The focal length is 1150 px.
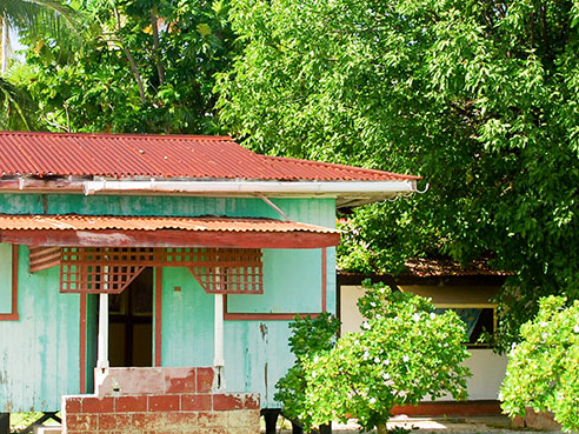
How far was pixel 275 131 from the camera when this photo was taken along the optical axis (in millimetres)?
21048

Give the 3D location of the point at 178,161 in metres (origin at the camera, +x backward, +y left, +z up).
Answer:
(-15.11, 1.47, 0.73)

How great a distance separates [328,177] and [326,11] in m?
4.47

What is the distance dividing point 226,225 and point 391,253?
612cm

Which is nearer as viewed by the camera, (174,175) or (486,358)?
(174,175)

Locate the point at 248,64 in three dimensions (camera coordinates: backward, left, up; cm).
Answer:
(-2182, 77, 292)

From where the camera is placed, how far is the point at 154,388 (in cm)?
1315

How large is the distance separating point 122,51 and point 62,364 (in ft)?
45.9

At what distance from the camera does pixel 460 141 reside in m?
18.3

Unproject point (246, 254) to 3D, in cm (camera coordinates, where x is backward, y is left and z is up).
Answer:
(-1400, 52, -46)

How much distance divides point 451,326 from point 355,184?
2152 mm

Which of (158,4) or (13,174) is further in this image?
(158,4)

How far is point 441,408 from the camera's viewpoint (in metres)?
20.4

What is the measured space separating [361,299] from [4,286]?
433 centimetres

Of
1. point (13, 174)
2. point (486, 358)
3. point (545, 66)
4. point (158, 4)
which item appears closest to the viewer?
point (13, 174)

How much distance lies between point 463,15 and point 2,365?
8.37m

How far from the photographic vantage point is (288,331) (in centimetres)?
1475

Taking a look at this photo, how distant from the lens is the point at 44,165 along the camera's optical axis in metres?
14.1

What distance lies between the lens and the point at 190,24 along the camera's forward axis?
86.5 feet

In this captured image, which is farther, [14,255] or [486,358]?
[486,358]

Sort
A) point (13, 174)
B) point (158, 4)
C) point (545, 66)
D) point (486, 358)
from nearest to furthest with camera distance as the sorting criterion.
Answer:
point (13, 174) < point (545, 66) < point (486, 358) < point (158, 4)

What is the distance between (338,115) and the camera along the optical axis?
18301mm

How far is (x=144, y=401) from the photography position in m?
12.7
